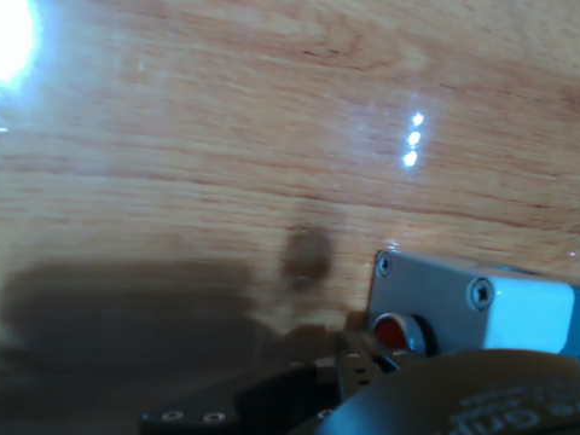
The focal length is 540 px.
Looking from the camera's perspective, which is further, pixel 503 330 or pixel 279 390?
pixel 503 330

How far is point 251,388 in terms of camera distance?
12.2 cm

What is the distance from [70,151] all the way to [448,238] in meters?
0.184

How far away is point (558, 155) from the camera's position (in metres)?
0.306

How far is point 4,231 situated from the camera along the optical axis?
19.4 centimetres

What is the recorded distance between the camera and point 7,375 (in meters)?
0.199

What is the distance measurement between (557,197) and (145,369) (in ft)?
0.772

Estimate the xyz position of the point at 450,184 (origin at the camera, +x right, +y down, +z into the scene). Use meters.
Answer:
(0.080, -0.017, 0.277)

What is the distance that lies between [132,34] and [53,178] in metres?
0.062

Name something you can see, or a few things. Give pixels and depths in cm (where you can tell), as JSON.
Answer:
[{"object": "box", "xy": [523, 307], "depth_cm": 19.8}, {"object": "red button", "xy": [390, 335]}]

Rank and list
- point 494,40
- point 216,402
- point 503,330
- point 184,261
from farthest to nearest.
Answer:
point 494,40
point 184,261
point 503,330
point 216,402

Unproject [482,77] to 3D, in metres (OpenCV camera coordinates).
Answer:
(0.095, -0.069, 0.278)

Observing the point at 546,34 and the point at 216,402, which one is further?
the point at 546,34

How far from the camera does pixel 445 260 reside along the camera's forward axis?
24.4 cm

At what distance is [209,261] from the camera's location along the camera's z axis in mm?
228

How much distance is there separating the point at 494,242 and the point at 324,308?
0.103 m

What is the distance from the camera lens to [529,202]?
30.0cm

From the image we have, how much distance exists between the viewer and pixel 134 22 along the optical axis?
0.205m
